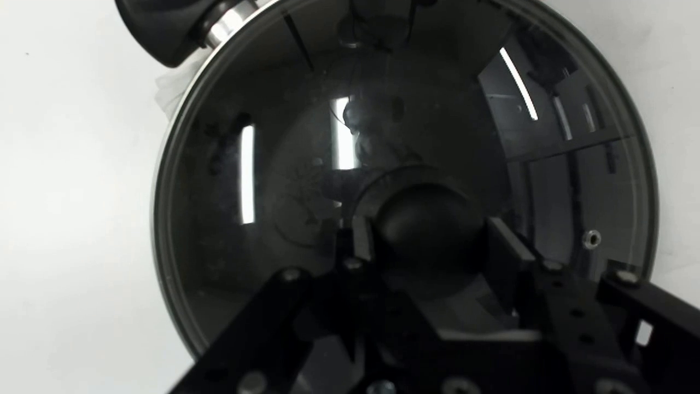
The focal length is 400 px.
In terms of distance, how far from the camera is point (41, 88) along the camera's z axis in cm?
31.3

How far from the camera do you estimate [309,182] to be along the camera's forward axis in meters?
0.24

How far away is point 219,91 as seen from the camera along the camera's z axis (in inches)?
8.32

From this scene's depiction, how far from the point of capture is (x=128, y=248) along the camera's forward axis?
320 mm

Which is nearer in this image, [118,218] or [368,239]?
[368,239]

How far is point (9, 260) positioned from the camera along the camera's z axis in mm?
320

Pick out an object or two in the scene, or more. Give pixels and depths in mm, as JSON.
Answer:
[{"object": "black knob", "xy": [429, 211], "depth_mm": 158}]

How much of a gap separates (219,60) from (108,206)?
18.8 cm

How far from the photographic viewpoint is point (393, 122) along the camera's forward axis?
24.6cm

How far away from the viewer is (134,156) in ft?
1.04

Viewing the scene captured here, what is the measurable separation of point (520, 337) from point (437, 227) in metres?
0.06

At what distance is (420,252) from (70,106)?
0.31 meters

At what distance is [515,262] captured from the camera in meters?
0.14

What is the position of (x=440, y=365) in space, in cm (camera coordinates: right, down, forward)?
(1.7, 3.2, 7.8)

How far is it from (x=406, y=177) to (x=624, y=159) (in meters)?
0.13

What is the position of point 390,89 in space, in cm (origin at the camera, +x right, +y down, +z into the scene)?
(2.3, -6.7, 24.4)

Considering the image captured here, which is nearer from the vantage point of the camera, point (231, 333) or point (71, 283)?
point (231, 333)

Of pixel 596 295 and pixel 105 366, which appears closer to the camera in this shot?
pixel 596 295
